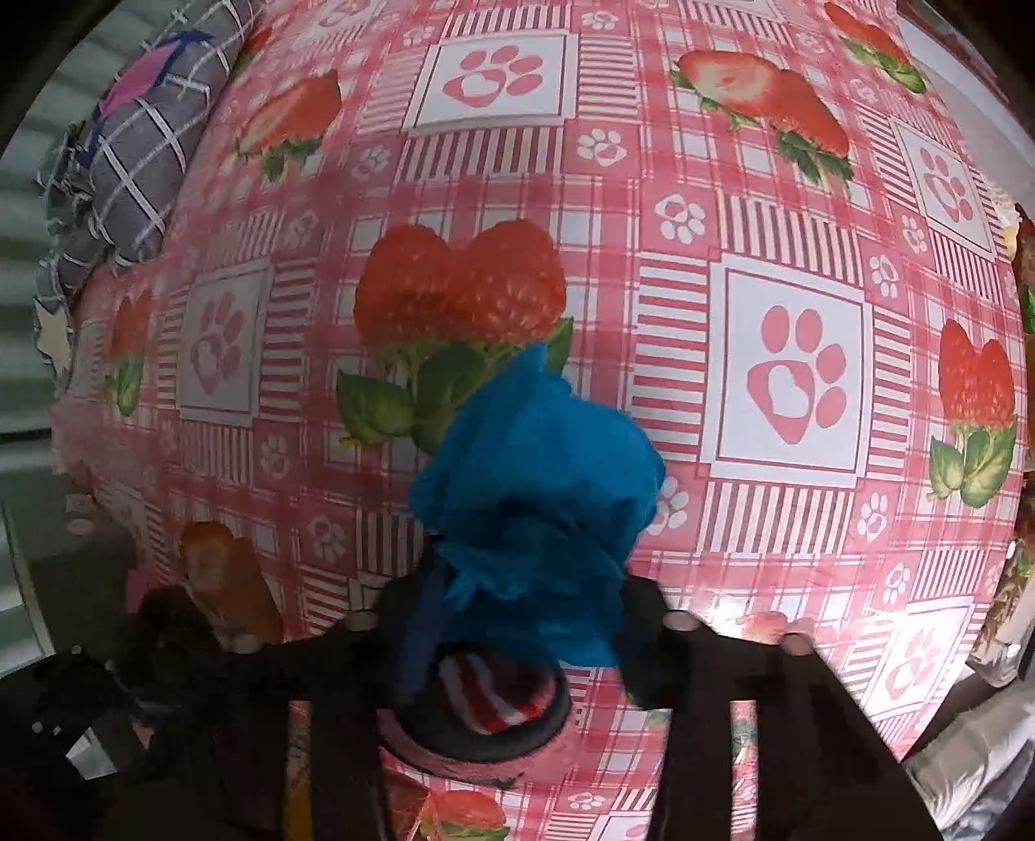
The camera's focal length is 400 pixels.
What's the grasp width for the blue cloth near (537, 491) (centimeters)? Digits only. 6
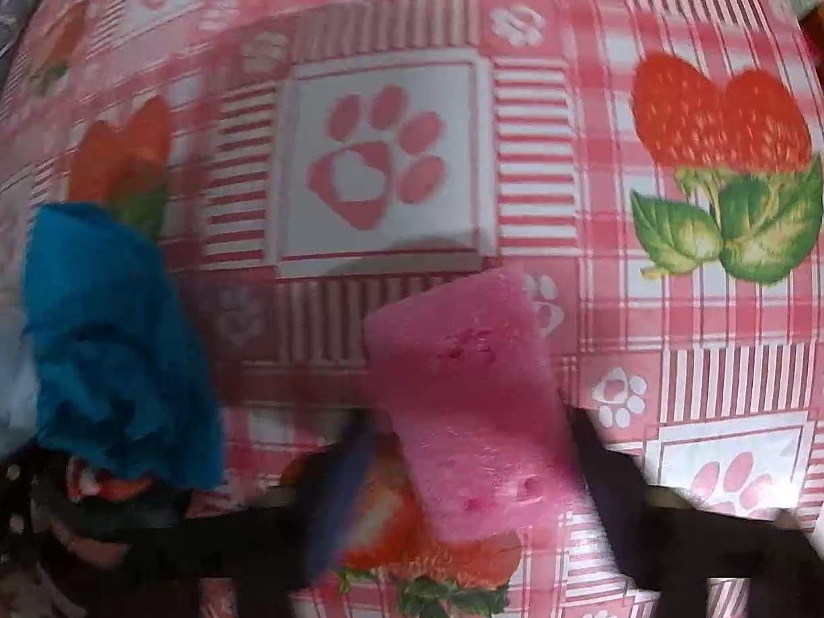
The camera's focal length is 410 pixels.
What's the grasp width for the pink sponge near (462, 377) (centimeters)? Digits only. 4
